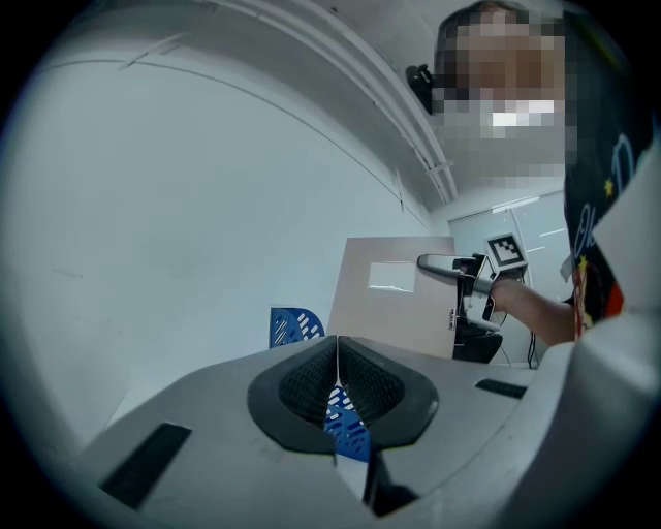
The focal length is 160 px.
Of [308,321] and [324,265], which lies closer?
[308,321]

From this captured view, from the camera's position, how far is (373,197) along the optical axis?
1.170m

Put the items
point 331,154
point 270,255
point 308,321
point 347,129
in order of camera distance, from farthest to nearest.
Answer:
point 347,129, point 331,154, point 270,255, point 308,321

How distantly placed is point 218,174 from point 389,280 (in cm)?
65.9

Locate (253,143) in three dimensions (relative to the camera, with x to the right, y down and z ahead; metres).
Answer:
(-0.353, -0.539, 0.551)

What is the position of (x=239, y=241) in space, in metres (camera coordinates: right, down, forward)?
(-0.317, -0.075, 0.481)

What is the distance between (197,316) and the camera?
35.7 centimetres

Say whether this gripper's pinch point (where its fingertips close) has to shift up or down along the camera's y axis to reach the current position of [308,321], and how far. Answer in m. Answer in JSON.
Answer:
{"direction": "down", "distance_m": 0.096}

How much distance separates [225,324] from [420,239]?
1.888ft

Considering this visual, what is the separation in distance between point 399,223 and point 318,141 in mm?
1026

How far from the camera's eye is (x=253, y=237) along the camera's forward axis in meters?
0.518

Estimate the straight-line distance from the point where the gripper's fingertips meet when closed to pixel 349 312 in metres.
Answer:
0.208

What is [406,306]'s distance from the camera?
0.261m

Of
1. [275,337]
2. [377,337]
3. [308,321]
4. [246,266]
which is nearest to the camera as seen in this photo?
[377,337]

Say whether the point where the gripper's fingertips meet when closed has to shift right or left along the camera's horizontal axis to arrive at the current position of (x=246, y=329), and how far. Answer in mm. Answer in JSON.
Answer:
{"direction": "left", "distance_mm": 287}

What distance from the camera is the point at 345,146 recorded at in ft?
3.400

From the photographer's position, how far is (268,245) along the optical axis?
0.551 metres

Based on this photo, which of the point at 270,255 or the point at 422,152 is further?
the point at 422,152

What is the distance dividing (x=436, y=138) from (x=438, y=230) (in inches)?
62.51

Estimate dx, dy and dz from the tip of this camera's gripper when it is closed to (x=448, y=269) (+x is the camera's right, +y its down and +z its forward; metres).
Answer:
(0.188, -0.044, 0.118)

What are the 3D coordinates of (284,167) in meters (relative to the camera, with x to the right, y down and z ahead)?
(-0.225, -0.449, 0.649)

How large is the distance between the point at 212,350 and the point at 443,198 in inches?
130.16

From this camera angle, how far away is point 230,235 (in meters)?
0.465

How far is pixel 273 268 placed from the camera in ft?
1.808

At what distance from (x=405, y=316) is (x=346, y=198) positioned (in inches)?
32.88

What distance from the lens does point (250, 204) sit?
525 mm
